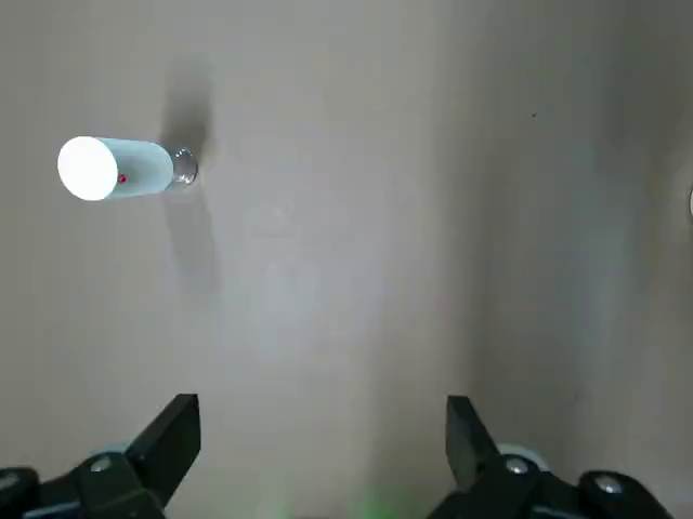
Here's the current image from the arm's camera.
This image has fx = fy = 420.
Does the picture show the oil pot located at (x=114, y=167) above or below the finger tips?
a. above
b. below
a
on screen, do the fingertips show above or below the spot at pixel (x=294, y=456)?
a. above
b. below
a
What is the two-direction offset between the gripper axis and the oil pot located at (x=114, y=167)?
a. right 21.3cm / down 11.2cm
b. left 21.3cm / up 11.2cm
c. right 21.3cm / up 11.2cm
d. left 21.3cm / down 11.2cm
b
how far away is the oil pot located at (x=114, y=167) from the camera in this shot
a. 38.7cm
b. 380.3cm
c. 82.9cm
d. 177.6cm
a
